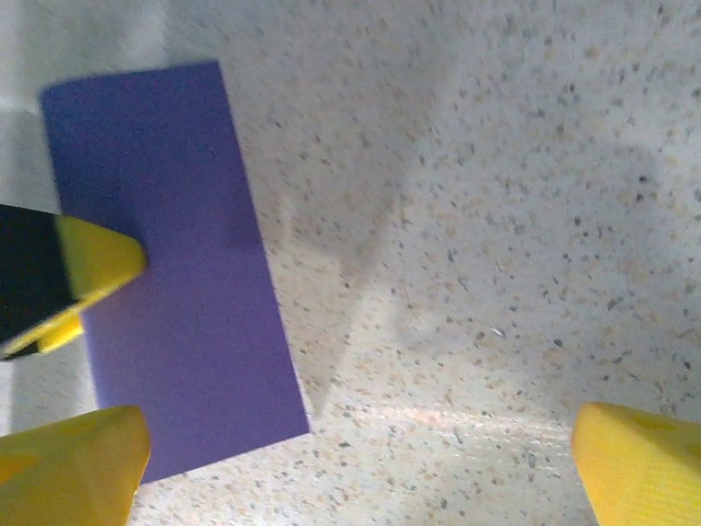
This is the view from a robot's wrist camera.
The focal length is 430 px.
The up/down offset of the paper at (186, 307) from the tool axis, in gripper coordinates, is 32 millimeters down.
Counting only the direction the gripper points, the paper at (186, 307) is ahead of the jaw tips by 101 millimeters.
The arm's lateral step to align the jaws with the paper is 78 millimeters left.
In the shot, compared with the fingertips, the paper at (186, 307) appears higher.
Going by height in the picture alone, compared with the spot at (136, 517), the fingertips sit higher.
